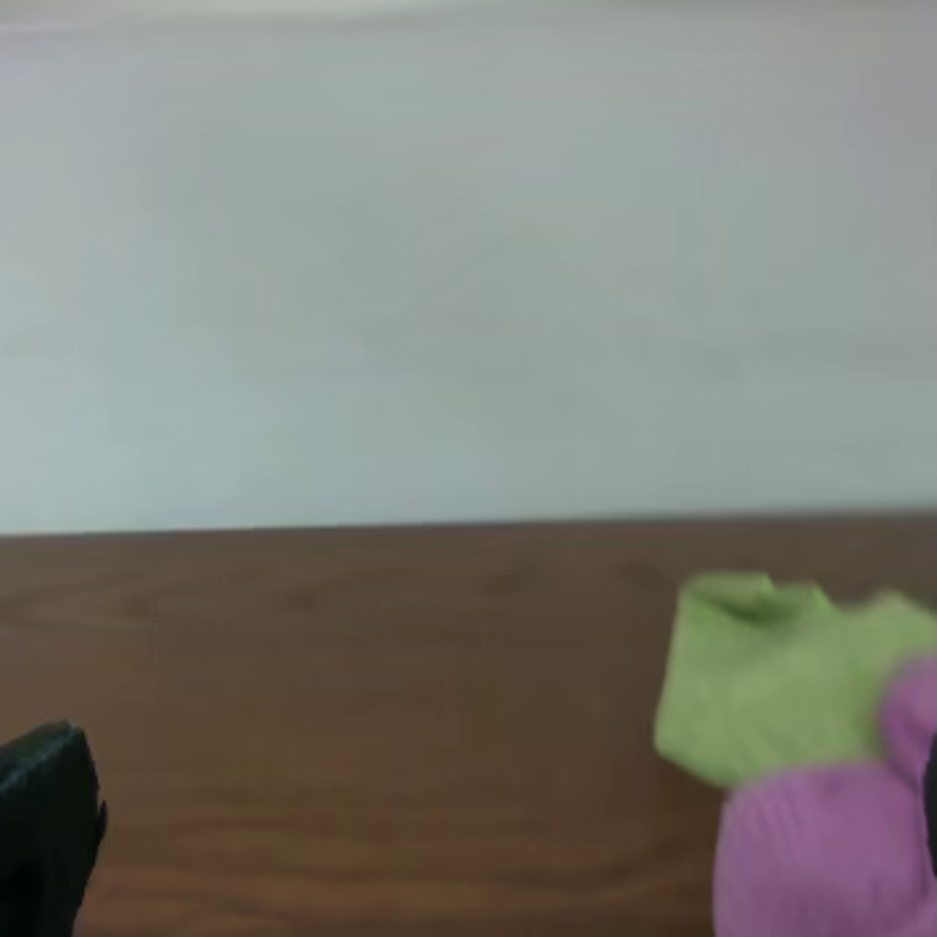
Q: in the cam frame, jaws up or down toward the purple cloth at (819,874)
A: down
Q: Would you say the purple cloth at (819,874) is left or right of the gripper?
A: right
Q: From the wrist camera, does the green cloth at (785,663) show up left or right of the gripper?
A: right
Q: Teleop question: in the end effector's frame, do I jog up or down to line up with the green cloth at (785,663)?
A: down
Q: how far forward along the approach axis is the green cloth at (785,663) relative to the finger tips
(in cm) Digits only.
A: 27.7
